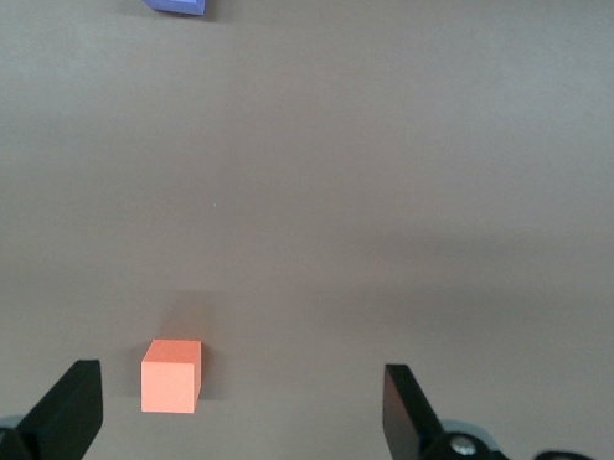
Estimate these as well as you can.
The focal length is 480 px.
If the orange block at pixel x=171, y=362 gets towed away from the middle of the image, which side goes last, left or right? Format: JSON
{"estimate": "right"}
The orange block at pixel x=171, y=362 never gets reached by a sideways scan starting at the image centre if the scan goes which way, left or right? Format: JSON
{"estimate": "right"}
